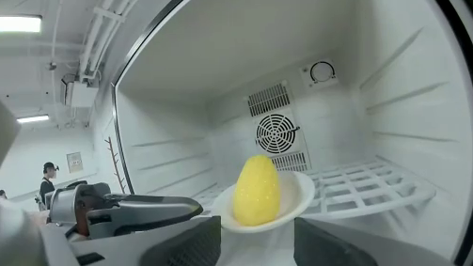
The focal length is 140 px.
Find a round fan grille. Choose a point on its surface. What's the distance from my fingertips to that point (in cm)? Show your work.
Where the fingertips would meet: at (247, 213), depth ≈ 10.7 cm
Round fan grille: at (275, 133), depth ≈ 28.3 cm
Forward = object depth - fingertip depth = 28.3 - 10.7 = 17.6 cm
Right of the fingertips ≈ 4.5 cm
Down from the fingertips ≈ -7.9 cm
Straight-line distance = √(forward² + right² + down²) = √(17.6² + 4.5² + (-7.9)²) = 19.8 cm
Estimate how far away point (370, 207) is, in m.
0.10
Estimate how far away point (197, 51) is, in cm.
16.9
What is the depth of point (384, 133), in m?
0.16
